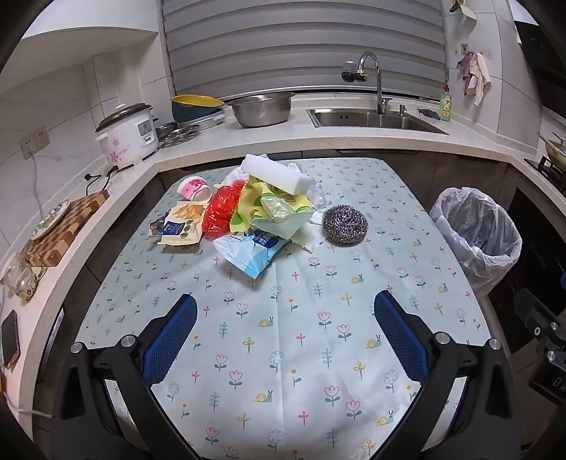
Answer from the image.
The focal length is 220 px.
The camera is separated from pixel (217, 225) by 39 centimetres.
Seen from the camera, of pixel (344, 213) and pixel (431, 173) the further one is pixel (431, 173).
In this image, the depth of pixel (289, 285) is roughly 30 centimetres.
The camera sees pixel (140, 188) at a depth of 56 centimetres.
